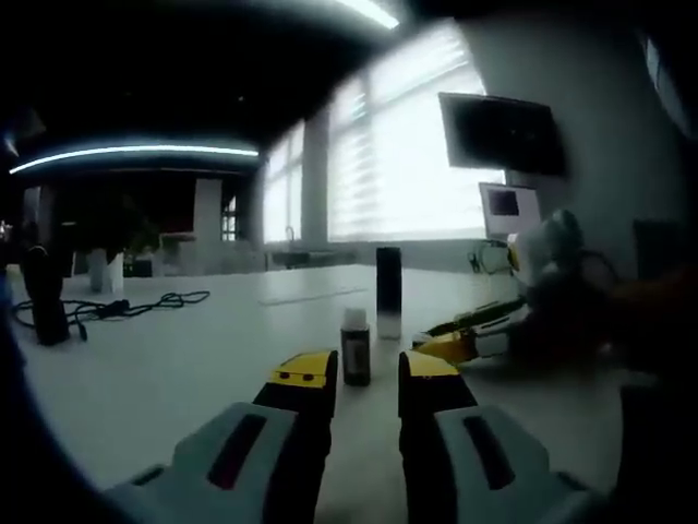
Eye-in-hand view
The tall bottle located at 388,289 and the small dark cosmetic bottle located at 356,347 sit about 5 inches from each other.
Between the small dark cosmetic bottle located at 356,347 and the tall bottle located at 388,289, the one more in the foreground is the small dark cosmetic bottle.
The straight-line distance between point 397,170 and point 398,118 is 18 inches.
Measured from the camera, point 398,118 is 63 inches away.
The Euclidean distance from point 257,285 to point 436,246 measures 43 inches.
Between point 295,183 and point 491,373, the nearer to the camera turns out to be point 491,373.
